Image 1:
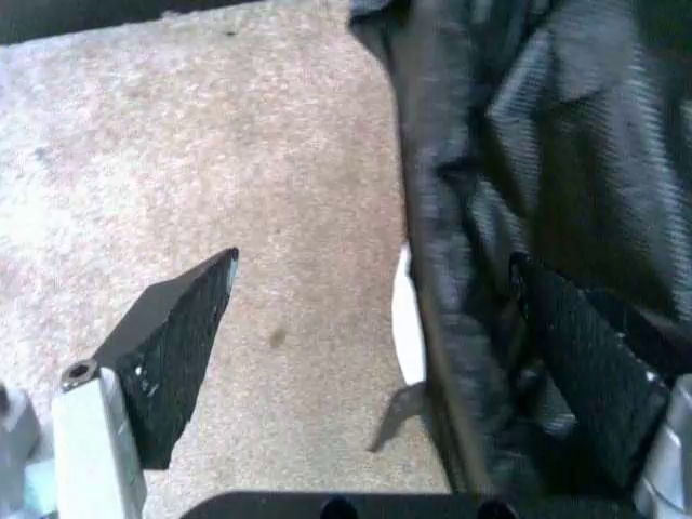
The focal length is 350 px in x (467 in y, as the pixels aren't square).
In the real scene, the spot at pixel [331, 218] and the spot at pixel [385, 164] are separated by 3.1 inches, point to point.
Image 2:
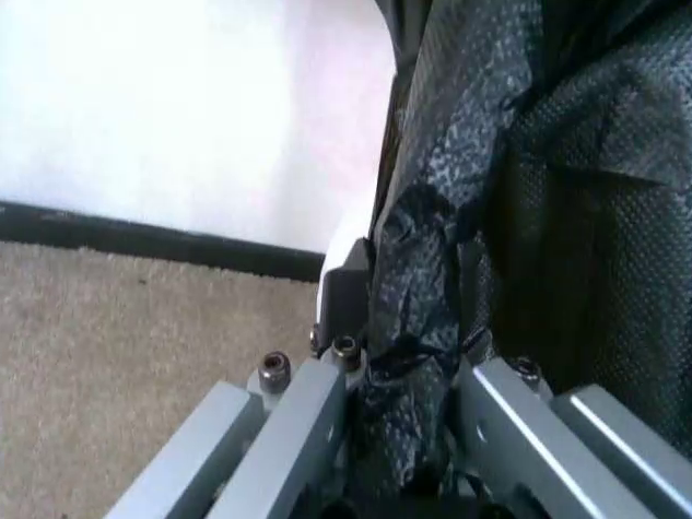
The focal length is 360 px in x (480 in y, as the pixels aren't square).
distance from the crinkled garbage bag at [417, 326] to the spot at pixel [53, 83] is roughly 16.1 inches
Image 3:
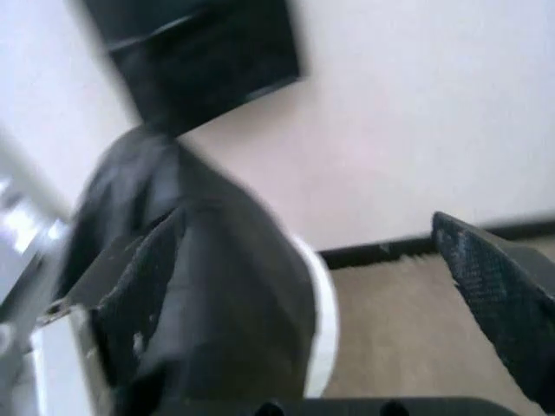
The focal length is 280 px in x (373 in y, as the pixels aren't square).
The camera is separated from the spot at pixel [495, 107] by 17.9 inches.
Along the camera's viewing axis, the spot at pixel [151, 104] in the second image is 14.1 inches out.
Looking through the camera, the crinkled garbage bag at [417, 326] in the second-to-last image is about 3.2 inches away.
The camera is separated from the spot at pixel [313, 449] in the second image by 2.8 inches.
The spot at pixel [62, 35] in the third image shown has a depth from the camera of 19.2 inches.
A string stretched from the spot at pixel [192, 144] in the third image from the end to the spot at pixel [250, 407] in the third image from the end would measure 9.1 inches.
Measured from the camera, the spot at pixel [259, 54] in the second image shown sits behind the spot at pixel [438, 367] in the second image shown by 10.2 inches.
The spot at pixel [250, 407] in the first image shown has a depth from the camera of 13.5 inches.
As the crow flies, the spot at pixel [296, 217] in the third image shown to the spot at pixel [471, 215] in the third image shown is 14.6 inches.
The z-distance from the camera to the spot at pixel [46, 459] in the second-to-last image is 14.5 inches.
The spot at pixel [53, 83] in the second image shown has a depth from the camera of 13.0 inches.
